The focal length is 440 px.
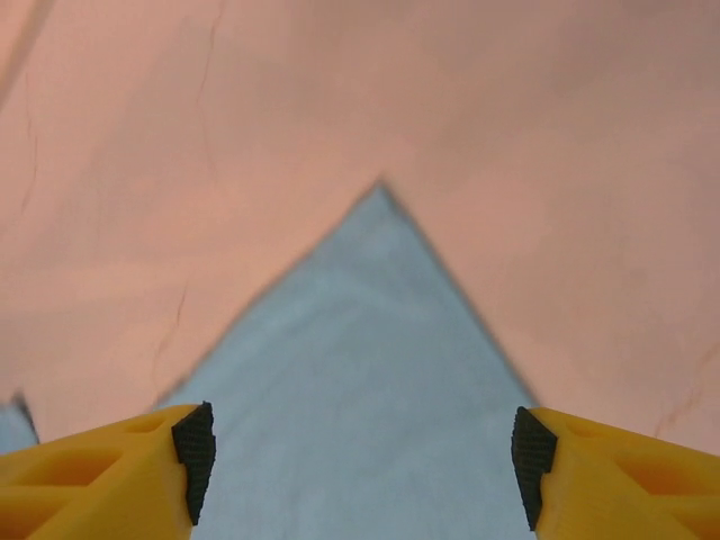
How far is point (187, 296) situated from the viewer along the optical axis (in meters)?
0.270

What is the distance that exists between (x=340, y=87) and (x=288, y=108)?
3.1 centimetres

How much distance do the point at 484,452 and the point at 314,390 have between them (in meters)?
0.090

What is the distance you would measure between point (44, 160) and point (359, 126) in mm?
255

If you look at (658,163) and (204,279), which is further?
(204,279)

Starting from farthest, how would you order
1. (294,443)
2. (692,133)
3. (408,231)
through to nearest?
(294,443)
(408,231)
(692,133)

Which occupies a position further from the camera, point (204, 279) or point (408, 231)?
point (204, 279)

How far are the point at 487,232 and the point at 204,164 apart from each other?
16.3 cm

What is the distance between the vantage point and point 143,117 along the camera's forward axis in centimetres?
27.0

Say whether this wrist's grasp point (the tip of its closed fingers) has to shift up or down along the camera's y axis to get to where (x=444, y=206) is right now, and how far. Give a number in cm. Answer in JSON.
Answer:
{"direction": "up", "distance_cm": 6.2}

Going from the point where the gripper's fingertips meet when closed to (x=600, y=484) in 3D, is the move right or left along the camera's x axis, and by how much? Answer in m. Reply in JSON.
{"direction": "right", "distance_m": 0.033}

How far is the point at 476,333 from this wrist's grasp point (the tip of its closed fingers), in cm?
11.3

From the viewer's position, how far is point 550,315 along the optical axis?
0.180m

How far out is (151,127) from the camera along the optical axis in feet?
0.880

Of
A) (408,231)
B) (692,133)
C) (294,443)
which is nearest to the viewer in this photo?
(692,133)

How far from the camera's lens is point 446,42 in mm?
187

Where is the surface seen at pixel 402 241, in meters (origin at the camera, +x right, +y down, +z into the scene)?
(0.020, -0.013, 0.205)

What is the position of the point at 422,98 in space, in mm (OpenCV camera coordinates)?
(28, -76, 194)

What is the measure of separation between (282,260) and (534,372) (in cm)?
13.4

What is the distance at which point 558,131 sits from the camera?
0.565 ft

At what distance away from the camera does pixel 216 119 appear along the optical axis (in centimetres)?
24.5

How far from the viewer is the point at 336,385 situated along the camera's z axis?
229 millimetres

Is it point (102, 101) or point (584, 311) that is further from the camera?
point (102, 101)

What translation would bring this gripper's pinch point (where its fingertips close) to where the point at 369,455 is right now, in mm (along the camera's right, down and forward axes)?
(5, 61, 131)

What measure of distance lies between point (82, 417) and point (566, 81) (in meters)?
0.380

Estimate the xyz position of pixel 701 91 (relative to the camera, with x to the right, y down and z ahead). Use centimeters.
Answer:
(11.9, -6.2, 15.2)

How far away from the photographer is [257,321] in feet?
0.812
